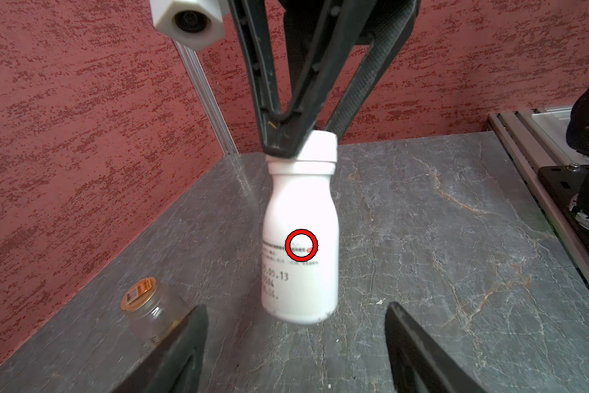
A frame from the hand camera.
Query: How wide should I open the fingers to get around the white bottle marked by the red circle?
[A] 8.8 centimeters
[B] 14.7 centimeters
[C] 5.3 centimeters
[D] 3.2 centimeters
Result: D
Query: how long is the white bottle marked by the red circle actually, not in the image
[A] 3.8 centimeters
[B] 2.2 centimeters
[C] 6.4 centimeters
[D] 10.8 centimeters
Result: C
